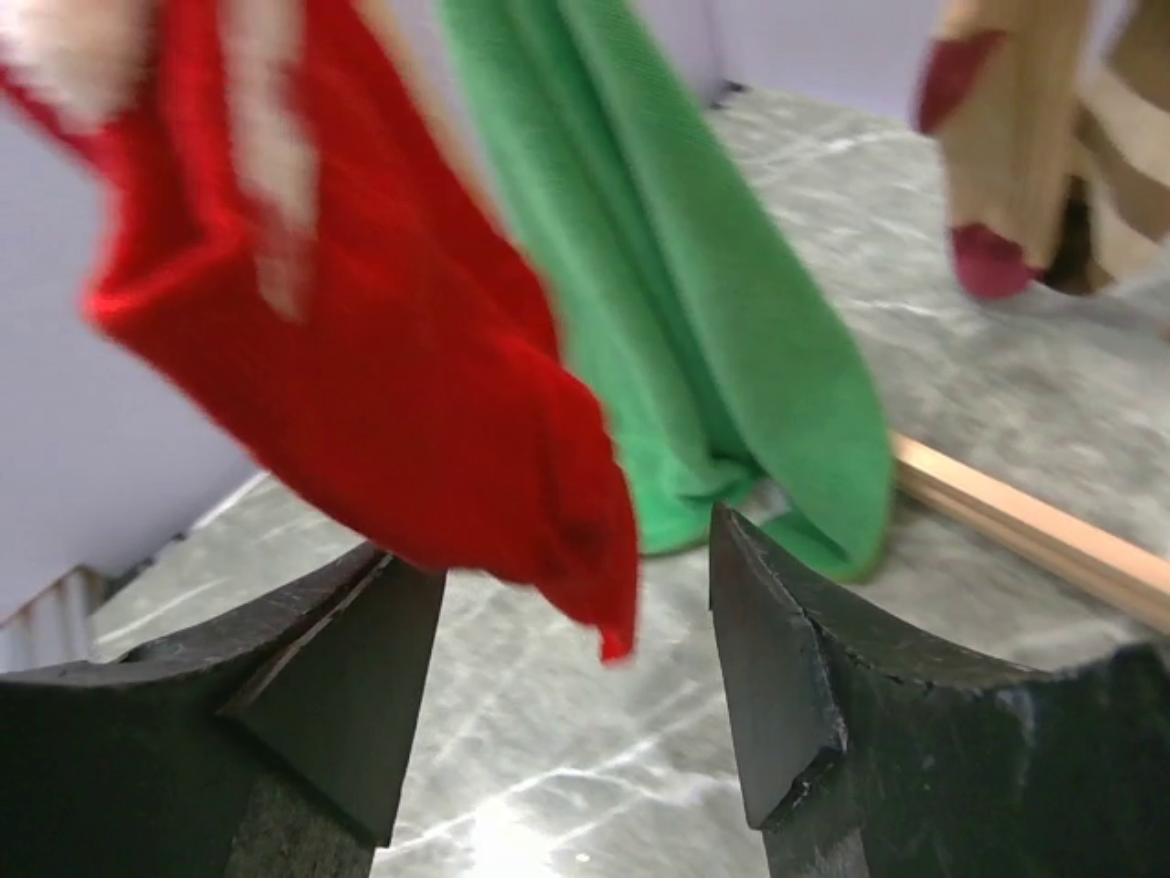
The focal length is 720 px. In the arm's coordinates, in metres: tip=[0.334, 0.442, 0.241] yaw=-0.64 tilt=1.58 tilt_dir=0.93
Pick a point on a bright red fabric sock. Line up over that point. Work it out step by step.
Bright red fabric sock: at (423, 405)
Going straight down, the gripper lands at: (573, 524)
Error right in the image: about 0.004 m
Error up in the image: about -0.021 m, after correcting for the viewing angle (in raw pixels, the point is above the landing spot)
Image right, in the arm's axes = (cos(yaw), sin(yaw)) = (cos(-0.64), sin(-0.64)) = (0.802, -0.597)
Image up, in the arm's axes = (-sin(yaw), cos(yaw)) = (0.597, 0.802)
Move = error right * image right + error up * image up = 0.004 * (0.802, -0.597) + (-0.021) * (0.597, 0.802) = (-0.009, -0.019) m
Goal = tip + move = (0.334, 0.442) + (-0.009, -0.019) = (0.325, 0.423) m
Distance to move = sqrt((-0.009)^2 + (-0.019)^2) = 0.021 m
Lined up already (within 0.02 m)? 0.021 >= 0.02, so no
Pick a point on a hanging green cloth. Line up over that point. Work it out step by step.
Hanging green cloth: at (732, 330)
Going straight down, the gripper lands at: (573, 524)
Error right in the image: about 0.029 m
Error up in the image: about 0.150 m
Image right, in the arm's axes = (cos(yaw), sin(yaw)) = (cos(-0.64), sin(-0.64)) = (0.802, -0.597)
Image up, in the arm's axes = (-sin(yaw), cos(yaw)) = (0.597, 0.802)
Move = error right * image right + error up * image up = 0.029 * (0.802, -0.597) + 0.150 * (0.597, 0.802) = (0.113, 0.103) m
Goal = tip + move = (0.334, 0.442) + (0.113, 0.103) = (0.447, 0.545) m
Distance to move = sqrt(0.113^2 + 0.103^2) = 0.153 m
Lined up already (within 0.02 m)? 0.153 >= 0.02, so no
